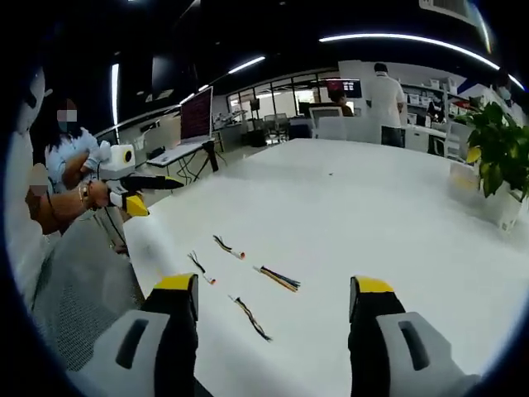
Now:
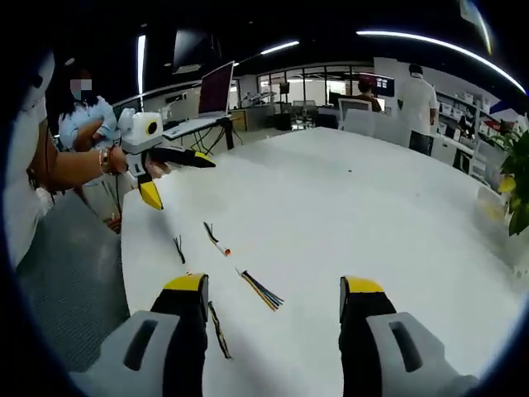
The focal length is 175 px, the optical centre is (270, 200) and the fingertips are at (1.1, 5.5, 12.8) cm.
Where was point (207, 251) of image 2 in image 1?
[222, 258]
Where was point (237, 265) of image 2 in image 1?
[255, 264]
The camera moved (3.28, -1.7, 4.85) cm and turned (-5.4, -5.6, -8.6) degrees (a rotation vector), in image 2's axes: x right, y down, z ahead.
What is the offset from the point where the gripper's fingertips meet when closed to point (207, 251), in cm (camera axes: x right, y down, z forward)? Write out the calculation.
In image 1: (222, 258)
Lens distortion: too large to triangulate
Estimated depth ≈ 25.6 cm
Right of the camera ≈ -10.0 cm
Down from the camera ≈ 8.0 cm
From the fingertips = (right, down, depth) - fingertips = (-10.0, 8.0, 25.6) - (1.1, 5.5, 12.8) = (-11.1, 2.5, 12.8) cm
If I closed now, would that point be between the fingertips? no
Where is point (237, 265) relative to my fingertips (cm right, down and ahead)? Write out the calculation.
In image 1: (255, 264)
Lens distortion: small
With the camera's turn undone = (255, 264) rotated by (5.4, 5.6, 8.6) degrees = (264, 244)
Parallax in x = 264 - 237 = 27 px
Pixels from centre = 264 - 270 = -6 px
Depth = (focal length * move right - pixels from centre * move ahead) / parallax = (175 * 3.28 - (-6) * 4.85) / 27 = (574 - (-29.1)) / 27 = 603.1 / 27 = 22.3 cm
Right of the camera ≈ -4.4 cm
Down from the camera ≈ 8.8 cm
From the fingertips = (right, down, depth) - fingertips = (-4.4, 8.8, 22.3) - (1.1, 5.5, 12.8) = (-5.5, 3.3, 9.5) cm
If I closed now, would that point be between the fingertips? no
